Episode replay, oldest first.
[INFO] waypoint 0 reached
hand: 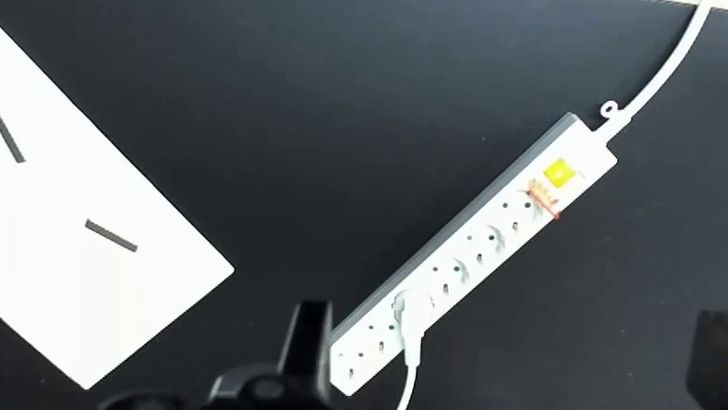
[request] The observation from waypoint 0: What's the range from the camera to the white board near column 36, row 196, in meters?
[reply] 0.621
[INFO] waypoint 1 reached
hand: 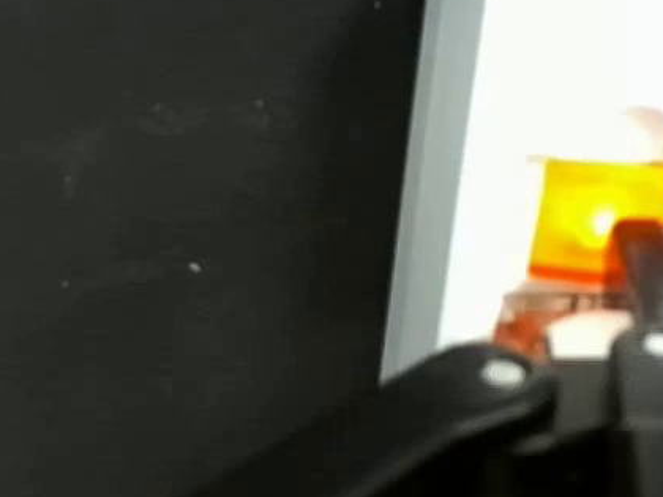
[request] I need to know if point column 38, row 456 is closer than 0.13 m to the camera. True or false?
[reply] false
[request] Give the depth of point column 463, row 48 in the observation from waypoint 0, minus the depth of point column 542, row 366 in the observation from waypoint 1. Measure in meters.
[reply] 0.435
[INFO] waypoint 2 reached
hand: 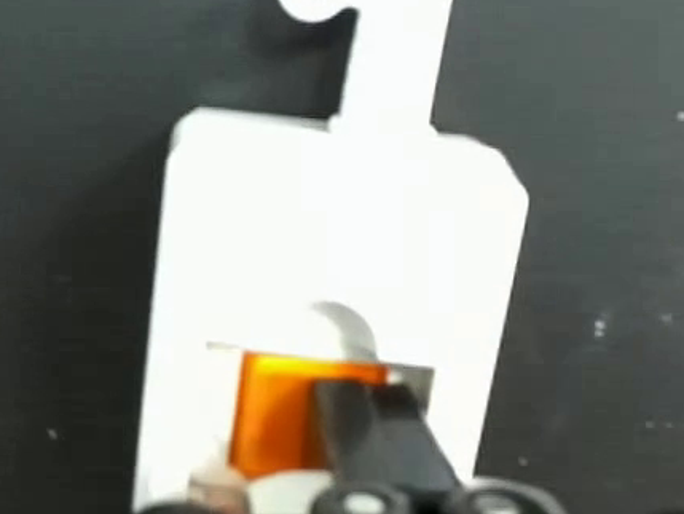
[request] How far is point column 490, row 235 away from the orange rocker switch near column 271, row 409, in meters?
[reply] 0.040
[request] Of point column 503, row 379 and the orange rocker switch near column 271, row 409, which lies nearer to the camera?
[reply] orange rocker switch near column 271, row 409
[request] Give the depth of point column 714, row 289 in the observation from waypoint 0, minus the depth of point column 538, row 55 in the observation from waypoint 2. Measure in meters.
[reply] 0.412
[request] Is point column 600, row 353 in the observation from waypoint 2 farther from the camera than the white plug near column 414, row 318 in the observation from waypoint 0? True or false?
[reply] false
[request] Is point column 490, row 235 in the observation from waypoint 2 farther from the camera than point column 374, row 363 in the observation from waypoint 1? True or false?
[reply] false
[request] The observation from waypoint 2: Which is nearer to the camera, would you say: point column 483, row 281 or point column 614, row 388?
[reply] point column 483, row 281
